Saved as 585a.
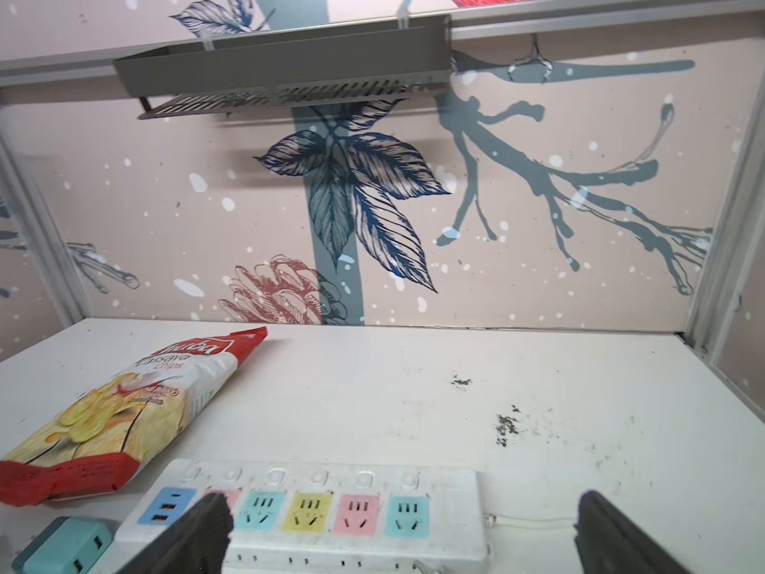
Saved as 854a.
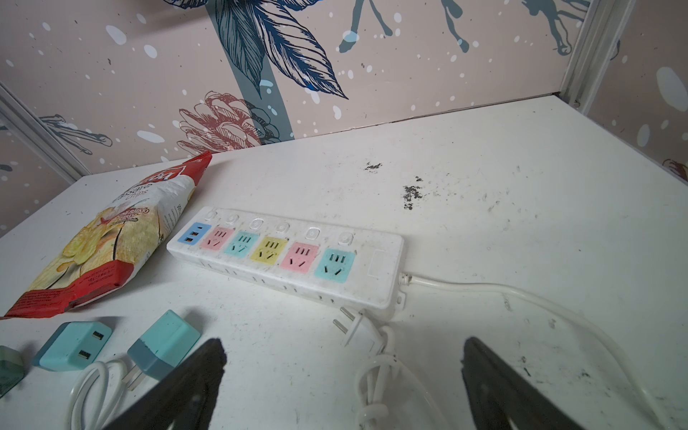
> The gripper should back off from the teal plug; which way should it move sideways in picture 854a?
right
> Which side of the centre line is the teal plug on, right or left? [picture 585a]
left
